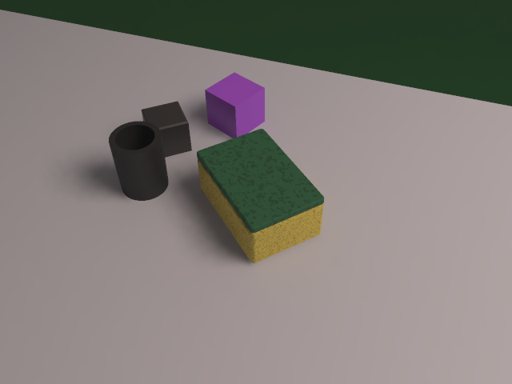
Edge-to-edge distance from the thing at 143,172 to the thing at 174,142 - 9 millimeters
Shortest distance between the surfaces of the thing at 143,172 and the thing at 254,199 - 27 millimeters
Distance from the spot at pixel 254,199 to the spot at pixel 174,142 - 119 millimeters
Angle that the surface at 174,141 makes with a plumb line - 0°
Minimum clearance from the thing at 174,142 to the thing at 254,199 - 45 millimeters
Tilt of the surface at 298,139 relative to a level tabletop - 0°
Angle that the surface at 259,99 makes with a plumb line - 0°
